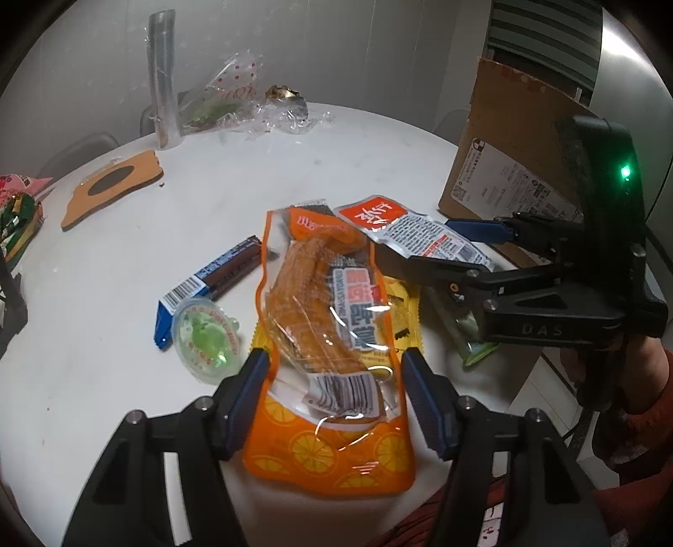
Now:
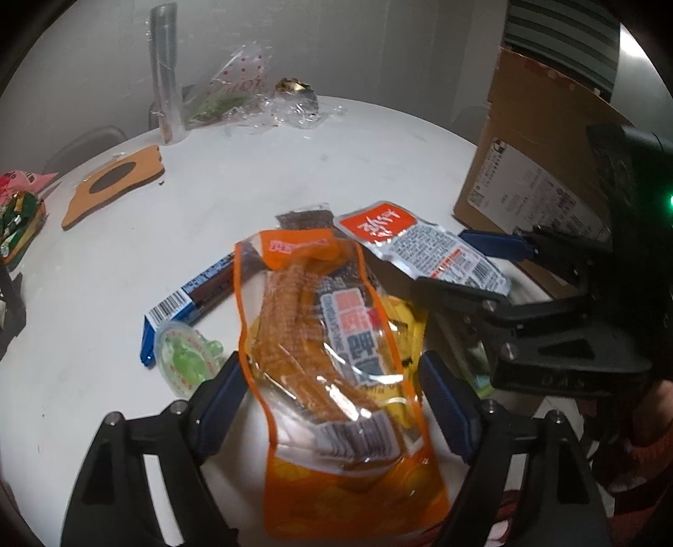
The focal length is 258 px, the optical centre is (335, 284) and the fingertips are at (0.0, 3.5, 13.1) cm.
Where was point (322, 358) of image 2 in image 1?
[326, 317]
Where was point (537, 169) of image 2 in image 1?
[513, 164]
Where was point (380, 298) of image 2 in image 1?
[382, 277]
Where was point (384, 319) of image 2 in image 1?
[384, 295]
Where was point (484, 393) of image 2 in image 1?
[476, 358]
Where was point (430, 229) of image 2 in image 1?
[419, 218]
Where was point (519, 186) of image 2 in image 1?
[497, 180]
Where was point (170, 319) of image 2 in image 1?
[190, 298]
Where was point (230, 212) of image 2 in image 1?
[232, 210]
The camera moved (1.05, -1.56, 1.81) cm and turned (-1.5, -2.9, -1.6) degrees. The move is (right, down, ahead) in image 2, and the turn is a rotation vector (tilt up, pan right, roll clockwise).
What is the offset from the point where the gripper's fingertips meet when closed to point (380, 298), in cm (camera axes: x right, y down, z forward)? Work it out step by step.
In image 1: (382, 277)
Lens distortion: small
Corrected for the turn = (382, 277) rotated by (1.5, 2.9, 1.6) degrees = (396, 272)
Parallax in y = 272 - 298 = -26 px
Pixels from centre = 272 - 284 = -12 px
Depth = (focal length * move down - pixels from centre * move ahead) / parallax = (258 * (-1.56) - (-12) * 1.81) / (-26) = (-402.48 - (-21.72)) / (-26) = -380.76 / (-26) = 14.6 cm
Right of the camera = (x - centre x) * depth / focal length = (380 - 335) * 14.6 / 258 = 2.5 cm
Down from the camera = (y - centre y) * depth / focal length = (298 - 284) * 14.6 / 258 = 0.8 cm
From the fingertips = (right, down, depth) - fingertips = (2.5, 0.8, 14.6) - (0.0, 3.5, 13.1) = (2.5, -2.7, 1.5) cm
Between the fingers? no
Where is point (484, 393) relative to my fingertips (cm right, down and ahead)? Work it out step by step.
In image 1: (476, 358)
Lens distortion: too large to triangulate
Depth by eye ≈ 12.2 cm
Right of the camera ≈ 8.7 cm
Down from the camera ≈ 6.4 cm
From the fingertips = (right, down, depth) - fingertips = (8.7, 6.4, 12.2) - (0.0, 3.5, 13.1) = (8.7, 2.9, -0.9) cm
Between the fingers? no
